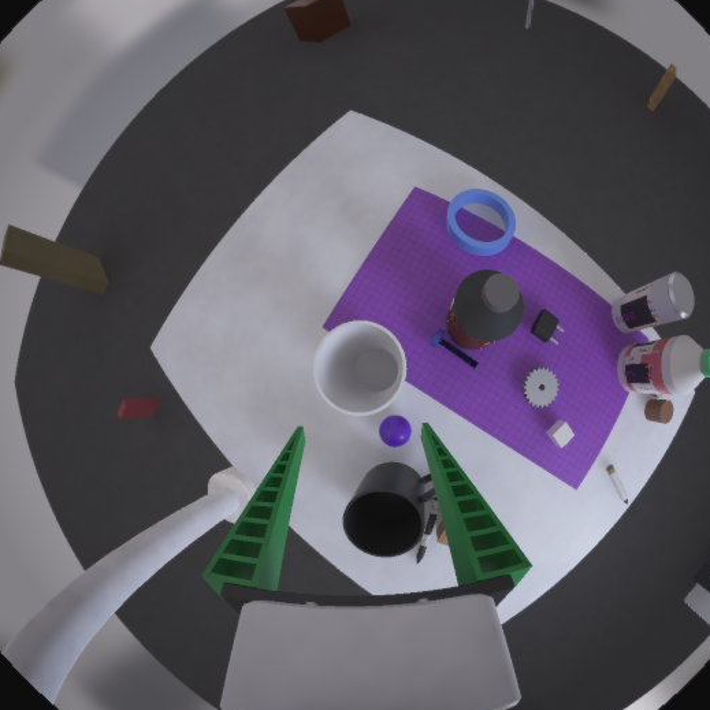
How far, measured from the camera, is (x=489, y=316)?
23.1 cm

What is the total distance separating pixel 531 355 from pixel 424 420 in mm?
164

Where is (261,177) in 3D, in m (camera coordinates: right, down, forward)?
(-0.523, -0.987, 1.364)

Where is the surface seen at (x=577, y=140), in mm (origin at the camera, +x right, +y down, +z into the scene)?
(1248, -1192, 970)

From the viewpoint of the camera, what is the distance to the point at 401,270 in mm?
375

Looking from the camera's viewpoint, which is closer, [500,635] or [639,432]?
[500,635]

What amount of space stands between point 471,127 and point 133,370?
2429 millimetres

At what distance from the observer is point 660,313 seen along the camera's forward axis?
199 millimetres

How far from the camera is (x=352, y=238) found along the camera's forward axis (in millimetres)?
396

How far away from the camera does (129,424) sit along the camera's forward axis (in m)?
1.49

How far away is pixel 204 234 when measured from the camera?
1422 mm

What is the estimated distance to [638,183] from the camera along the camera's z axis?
873mm

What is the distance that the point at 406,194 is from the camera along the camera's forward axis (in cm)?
38.3

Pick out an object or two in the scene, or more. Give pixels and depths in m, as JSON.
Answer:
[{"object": "gear", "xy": [545, 385], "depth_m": 0.311}, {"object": "charger", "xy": [546, 326], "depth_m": 0.308}, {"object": "bolt", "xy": [452, 349], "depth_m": 0.340}, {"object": "mug", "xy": [387, 512], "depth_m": 0.355}, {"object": "ball", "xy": [394, 431], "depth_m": 0.327}, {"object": "pen", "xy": [427, 531], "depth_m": 0.335}]

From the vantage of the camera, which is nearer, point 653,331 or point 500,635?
point 500,635

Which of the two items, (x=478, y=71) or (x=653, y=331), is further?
(x=478, y=71)

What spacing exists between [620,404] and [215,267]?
676 mm

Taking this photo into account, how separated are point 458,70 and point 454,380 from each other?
2.09m
